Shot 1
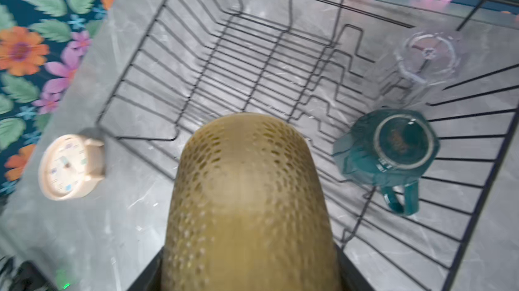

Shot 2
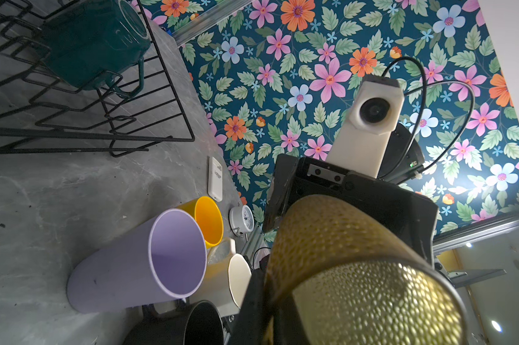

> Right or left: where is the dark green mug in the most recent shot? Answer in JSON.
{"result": "left"}
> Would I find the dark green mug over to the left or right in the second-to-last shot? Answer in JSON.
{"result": "right"}
